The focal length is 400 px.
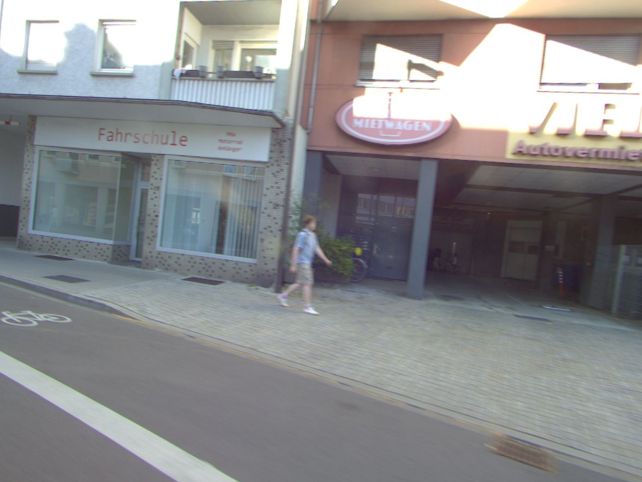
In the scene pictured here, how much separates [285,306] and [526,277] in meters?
18.0

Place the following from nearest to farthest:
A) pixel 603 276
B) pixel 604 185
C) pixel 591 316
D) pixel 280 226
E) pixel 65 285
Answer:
pixel 65 285
pixel 280 226
pixel 591 316
pixel 604 185
pixel 603 276

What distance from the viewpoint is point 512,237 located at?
2229cm

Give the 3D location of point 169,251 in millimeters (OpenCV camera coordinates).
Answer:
(-3931, 269, 10290)

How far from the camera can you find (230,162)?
32.9 feet

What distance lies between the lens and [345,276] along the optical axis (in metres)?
11.2

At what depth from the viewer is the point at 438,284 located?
14.3 metres

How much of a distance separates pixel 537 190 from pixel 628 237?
26.7 feet

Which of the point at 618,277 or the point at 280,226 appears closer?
the point at 280,226

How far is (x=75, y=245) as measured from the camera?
11.0 meters

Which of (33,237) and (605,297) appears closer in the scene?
(33,237)

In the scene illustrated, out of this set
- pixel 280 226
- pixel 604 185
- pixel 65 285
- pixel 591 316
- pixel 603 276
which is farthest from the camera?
pixel 603 276

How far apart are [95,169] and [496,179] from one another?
42.8ft

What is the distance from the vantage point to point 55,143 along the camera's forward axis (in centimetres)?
1113

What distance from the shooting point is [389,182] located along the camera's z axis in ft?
46.9

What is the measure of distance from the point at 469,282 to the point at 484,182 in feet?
17.7

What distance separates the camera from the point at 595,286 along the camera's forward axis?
12394 millimetres

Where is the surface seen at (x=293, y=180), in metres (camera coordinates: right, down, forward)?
(-0.69, -1.45, 10.00)

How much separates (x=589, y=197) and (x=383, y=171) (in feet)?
22.8

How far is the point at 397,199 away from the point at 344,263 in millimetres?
4437

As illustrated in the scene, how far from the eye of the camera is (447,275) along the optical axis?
19691mm

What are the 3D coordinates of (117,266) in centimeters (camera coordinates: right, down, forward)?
(-531, 64, 1033)

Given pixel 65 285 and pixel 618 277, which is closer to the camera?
pixel 65 285
